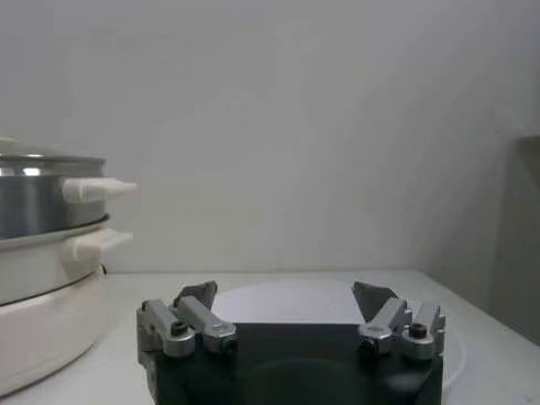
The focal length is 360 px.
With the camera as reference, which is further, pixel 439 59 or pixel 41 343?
pixel 439 59

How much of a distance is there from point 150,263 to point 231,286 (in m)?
0.20

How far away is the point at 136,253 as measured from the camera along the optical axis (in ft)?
2.38

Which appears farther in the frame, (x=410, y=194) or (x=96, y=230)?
(x=410, y=194)

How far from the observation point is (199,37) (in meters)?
0.69

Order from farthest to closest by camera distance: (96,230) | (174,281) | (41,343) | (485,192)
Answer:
(485,192) > (174,281) > (96,230) > (41,343)

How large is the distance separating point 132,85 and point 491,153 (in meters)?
0.74

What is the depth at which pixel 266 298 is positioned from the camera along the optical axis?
1.715 ft

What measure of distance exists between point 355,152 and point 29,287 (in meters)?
0.59

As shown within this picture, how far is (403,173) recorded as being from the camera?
2.431ft

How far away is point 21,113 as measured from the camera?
2.268 ft

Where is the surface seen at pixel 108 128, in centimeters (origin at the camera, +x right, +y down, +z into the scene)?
(-31.6, -14.5, 70.0)

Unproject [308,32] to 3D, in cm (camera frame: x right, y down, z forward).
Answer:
(7.5, -32.9, 69.7)

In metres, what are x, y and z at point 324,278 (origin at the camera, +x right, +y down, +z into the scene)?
(0.105, 0.146, 0.691)

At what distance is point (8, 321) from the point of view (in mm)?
313

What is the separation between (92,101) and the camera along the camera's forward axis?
0.69m

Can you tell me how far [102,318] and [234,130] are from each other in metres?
0.42

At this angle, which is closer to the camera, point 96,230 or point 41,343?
point 41,343

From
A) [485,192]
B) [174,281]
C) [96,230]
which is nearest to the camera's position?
[96,230]

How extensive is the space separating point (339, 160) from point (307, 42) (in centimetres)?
23.7

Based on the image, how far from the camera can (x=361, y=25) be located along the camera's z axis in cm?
70.2

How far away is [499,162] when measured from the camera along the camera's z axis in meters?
0.75

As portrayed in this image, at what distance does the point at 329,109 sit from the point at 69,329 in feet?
1.88
